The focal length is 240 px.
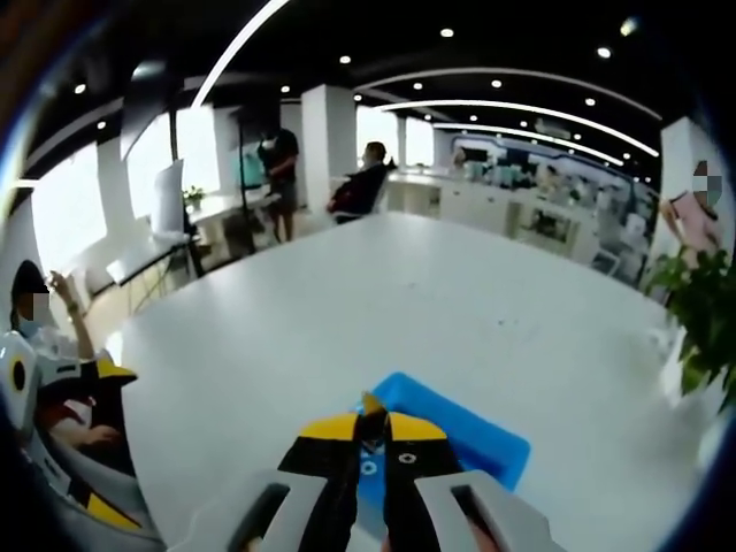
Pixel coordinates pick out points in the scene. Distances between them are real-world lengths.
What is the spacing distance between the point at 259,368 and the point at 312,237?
577mm

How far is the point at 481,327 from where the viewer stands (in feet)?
1.28

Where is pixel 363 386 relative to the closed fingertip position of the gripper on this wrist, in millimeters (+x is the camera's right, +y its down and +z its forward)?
(-13, 60, 172)

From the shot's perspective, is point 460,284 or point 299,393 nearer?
point 299,393

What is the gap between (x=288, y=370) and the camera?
318mm

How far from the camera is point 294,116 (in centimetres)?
327.3

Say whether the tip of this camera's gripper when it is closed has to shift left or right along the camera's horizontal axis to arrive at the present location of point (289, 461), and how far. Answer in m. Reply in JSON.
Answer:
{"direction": "left", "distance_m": 0.029}

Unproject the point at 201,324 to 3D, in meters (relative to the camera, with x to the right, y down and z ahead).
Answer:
(-0.336, 0.064, 0.397)

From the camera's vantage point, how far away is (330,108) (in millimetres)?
2789

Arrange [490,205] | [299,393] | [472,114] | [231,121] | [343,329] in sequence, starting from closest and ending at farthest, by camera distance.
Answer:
[299,393] < [343,329] < [231,121] < [490,205] < [472,114]

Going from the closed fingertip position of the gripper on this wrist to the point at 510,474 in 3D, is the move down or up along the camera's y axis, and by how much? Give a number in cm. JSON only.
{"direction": "down", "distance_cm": 10.3}

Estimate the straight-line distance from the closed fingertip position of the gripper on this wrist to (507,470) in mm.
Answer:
176

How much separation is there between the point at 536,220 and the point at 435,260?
13.499 ft

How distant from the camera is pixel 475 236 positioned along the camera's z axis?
80.9 cm

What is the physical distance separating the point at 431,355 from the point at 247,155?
1.68m

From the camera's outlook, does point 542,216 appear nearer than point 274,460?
No

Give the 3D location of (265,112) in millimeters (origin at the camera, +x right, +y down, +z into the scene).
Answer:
(-706, -1200, 1177)

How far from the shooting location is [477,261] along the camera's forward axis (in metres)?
0.63

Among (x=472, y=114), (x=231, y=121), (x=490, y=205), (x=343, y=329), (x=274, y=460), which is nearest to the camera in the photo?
(x=274, y=460)

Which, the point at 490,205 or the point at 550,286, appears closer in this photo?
the point at 550,286

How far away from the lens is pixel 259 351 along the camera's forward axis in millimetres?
348

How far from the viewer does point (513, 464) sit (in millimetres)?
158

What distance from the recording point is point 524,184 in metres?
3.80

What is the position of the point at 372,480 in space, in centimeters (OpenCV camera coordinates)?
(0.1, 18.4, 18.7)

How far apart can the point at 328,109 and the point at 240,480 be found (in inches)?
153.60

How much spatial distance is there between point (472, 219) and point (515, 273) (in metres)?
1.96

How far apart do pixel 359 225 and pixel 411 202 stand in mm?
2734
